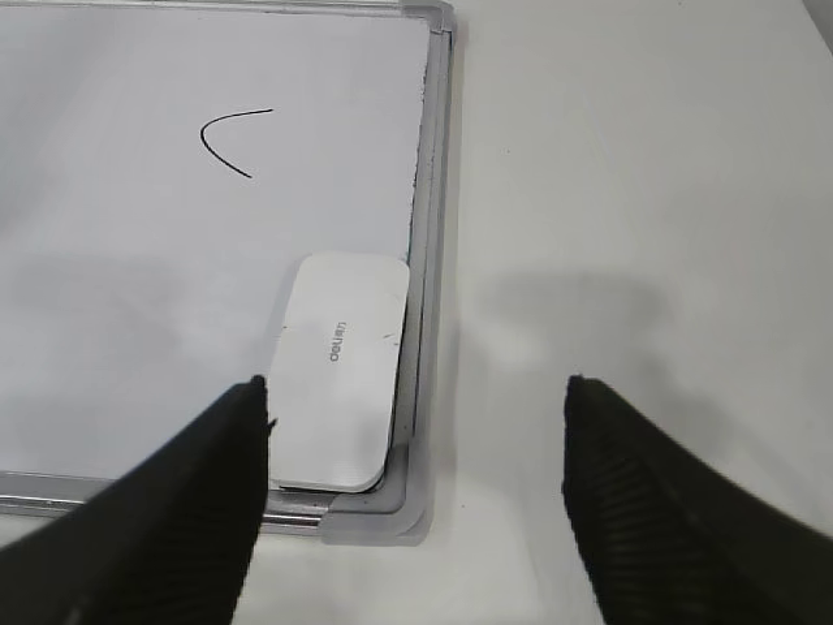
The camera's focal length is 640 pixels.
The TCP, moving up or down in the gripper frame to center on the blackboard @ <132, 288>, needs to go 3.3 inches down.
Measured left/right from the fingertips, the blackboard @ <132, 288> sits 6.3 inches left.
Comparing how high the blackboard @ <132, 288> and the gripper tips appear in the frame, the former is higher.
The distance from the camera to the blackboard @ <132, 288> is 14.9 inches.
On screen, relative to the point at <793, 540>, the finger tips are higher.
